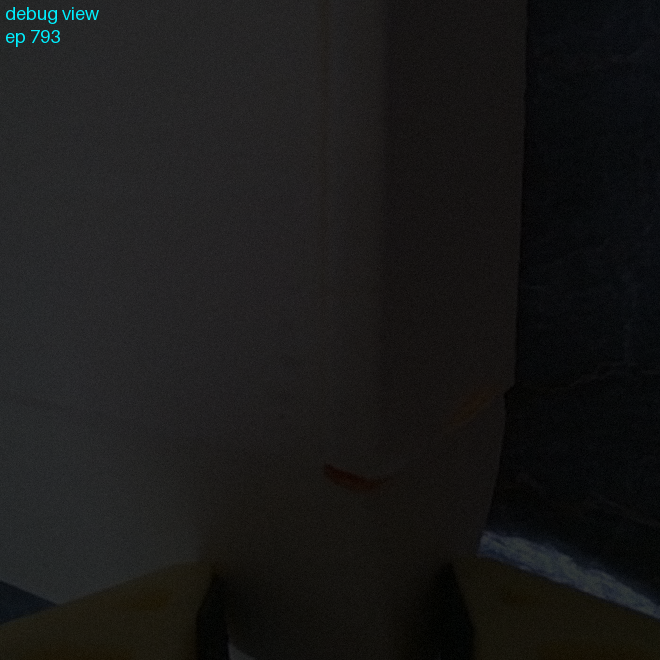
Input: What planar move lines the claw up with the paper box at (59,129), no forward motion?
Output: Left 1.3 in, then up 2.1 in
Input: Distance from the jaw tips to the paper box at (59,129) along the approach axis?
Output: 0.7 in
